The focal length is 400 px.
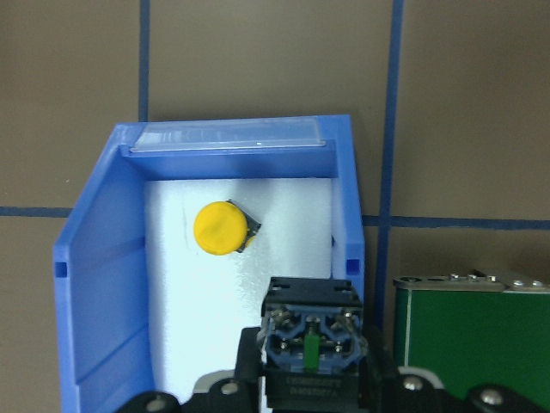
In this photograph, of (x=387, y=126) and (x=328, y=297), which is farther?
(x=387, y=126)

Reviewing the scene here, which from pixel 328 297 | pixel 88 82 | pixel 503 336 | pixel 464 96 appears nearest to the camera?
pixel 328 297

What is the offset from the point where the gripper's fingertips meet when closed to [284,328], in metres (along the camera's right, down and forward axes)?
(-0.010, -0.016, -0.023)

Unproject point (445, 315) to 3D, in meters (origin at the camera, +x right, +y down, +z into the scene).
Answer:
(0.131, 0.083, 0.310)

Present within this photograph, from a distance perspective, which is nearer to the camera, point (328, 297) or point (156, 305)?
point (328, 297)

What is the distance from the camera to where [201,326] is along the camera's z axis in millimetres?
367

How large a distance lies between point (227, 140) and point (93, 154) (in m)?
0.164

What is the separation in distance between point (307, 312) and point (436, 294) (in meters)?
0.206

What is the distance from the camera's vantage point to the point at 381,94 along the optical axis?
0.371m

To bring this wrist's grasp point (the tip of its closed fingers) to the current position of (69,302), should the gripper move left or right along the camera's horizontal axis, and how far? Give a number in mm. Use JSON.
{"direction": "left", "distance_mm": 150}

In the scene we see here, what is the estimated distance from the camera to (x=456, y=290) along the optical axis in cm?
30.8

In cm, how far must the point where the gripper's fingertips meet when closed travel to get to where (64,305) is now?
18.5

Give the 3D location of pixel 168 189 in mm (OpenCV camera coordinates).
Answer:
(-99, -17, 364)

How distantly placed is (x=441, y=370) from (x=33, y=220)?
0.408 m

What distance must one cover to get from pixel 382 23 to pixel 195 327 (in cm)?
32.9

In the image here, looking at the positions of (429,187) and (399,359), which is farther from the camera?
(429,187)

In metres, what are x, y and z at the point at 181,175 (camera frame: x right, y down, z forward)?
(-0.086, -0.029, 0.359)

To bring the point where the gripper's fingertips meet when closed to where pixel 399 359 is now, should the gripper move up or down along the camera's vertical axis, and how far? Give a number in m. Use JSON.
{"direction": "down", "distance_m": 0.064}

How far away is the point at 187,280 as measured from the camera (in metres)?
0.366

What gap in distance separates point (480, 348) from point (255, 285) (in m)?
0.190

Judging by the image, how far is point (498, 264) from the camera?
37.3 centimetres

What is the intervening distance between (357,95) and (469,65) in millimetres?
104

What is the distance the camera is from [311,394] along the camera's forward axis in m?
0.134

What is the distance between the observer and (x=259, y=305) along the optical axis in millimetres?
363

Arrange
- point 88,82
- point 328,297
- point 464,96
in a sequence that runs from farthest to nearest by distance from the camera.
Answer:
1. point 88,82
2. point 464,96
3. point 328,297

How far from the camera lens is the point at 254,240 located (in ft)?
1.182

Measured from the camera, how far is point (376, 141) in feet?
1.228
